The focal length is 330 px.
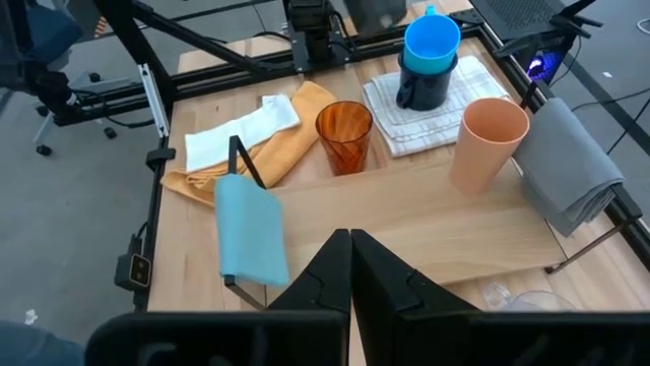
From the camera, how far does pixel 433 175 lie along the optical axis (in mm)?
526

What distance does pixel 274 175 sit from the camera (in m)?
0.590

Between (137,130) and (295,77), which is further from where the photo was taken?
(137,130)

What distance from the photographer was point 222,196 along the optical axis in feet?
1.213

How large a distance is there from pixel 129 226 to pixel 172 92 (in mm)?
1146

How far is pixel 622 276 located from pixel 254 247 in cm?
49.8

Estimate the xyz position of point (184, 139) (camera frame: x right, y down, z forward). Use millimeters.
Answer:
(-291, -96, 693)

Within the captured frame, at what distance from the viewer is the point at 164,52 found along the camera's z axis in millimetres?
2155

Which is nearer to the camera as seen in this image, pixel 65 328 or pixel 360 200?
pixel 360 200

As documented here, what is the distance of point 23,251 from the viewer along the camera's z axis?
5.321ft

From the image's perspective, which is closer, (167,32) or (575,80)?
(167,32)

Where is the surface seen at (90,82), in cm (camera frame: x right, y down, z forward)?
(-162.4, -72.1, 228.7)

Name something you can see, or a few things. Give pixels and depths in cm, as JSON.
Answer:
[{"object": "navy mug", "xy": [420, 86], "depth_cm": 58.5}, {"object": "bright blue mug", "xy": [432, 41], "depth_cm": 55.5}]

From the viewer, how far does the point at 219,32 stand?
2.568 metres

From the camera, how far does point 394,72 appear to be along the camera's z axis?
2.289 feet

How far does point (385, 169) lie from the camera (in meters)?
0.543

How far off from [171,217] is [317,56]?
1.503 ft

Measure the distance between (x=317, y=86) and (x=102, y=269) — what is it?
144.8 cm
